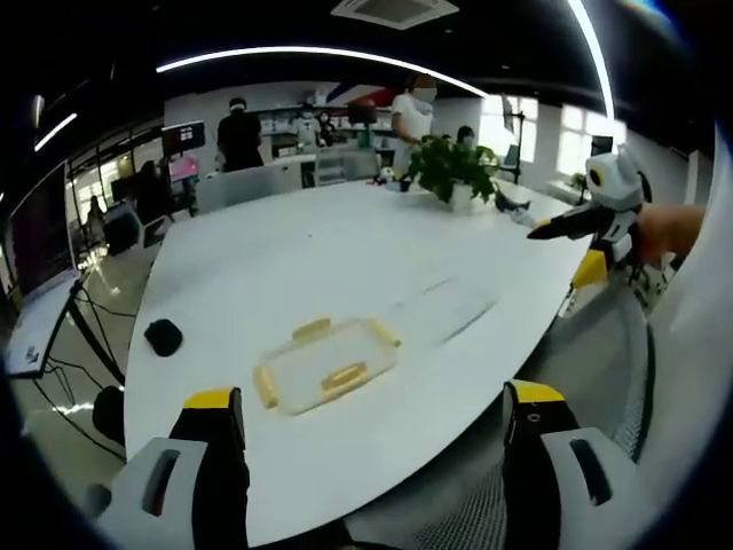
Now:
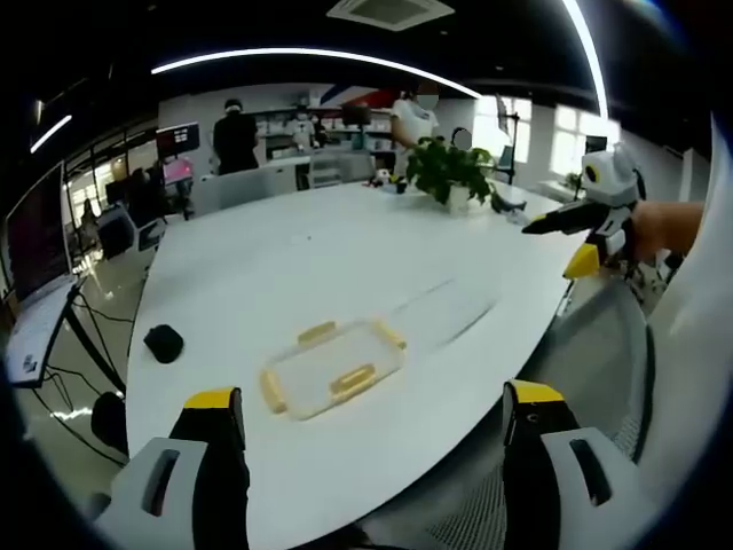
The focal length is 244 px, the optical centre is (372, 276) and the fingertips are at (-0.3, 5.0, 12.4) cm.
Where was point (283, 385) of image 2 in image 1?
[276, 381]
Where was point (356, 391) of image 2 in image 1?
[348, 388]
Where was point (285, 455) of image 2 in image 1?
[277, 450]
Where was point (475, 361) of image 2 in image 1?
[471, 360]
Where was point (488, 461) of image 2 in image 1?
[486, 459]
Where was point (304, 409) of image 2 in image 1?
[295, 404]
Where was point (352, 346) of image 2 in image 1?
[345, 344]
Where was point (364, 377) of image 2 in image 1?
[356, 374]
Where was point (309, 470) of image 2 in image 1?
[299, 465]
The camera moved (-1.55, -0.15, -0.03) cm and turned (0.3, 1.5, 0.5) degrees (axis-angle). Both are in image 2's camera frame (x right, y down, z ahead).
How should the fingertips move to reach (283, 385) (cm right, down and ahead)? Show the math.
In image 1: (276, 381)
Lens distortion: significant, but it mostly cancels in the depth
With the camera's turn undone = (276, 381) rotated by (-0.3, -1.5, -0.5) degrees = (269, 385)
Parallax in x = 269 − 283 = -14 px
Pixels from centre = 269 − 372 = -103 px
Depth = (focal length × move right − pixels from centre × move ahead) ÷ parallax = (244 × (-1.55) − (-103) × (-0.03)) ÷ (-14) = (-378.2 − 3.09) ÷ (-14) = -381.29 ÷ (-14) = 27.2 cm
Right of the camera ≈ -11.3 cm
Down from the camera ≈ 13.8 cm
Offset = (right, down, depth) − fingertips = (-11.3, 13.8, 27.2) − (-0.3, 5.0, 12.4) = (-11.0, 8.8, 14.8) cm
If I closed now, would that point be between the fingertips? no
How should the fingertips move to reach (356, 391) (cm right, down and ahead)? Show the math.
In image 1: (348, 388)
Lens distortion: small
With the camera's turn undone = (348, 388) rotated by (-0.3, -1.5, -0.5) degrees = (342, 390)
Parallax in x = 342 − 356 = -14 px
Pixels from centre = 342 − 372 = -30 px
Depth = (focal length × move right − pixels from centre × move ahead) ÷ parallax = (244 × (-1.55) − (-30) × (-0.03)) ÷ (-14) = (-378.2 − 0.9) ÷ (-14) = -379.1 ÷ (-14) = 27.1 cm
Right of the camera ≈ -1.9 cm
Down from the camera ≈ 13.8 cm
Offset = (right, down, depth) − fingertips = (-1.9, 13.8, 27.1) − (-0.3, 5.0, 12.4) = (-1.6, 8.8, 14.7) cm
If I closed now, would that point be between the fingertips? no
